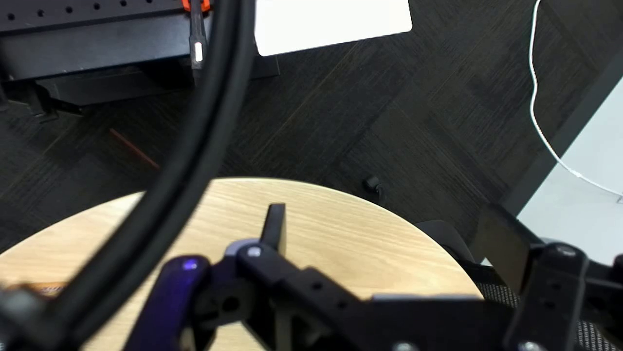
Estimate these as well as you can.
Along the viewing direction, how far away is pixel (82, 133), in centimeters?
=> roughly 105.0 centimeters
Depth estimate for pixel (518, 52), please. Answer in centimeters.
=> roughly 140.8 centimeters
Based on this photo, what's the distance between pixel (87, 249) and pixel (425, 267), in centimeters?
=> roughly 44.8 centimeters
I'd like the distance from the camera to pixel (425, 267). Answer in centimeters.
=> roughly 53.3 centimeters
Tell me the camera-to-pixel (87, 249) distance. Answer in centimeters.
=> roughly 41.7 centimeters
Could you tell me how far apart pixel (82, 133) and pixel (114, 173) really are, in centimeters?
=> roughly 14.3 centimeters
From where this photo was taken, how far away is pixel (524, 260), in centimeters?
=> roughly 12.6 centimeters
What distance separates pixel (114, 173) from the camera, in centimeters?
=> roughly 108.0 centimeters
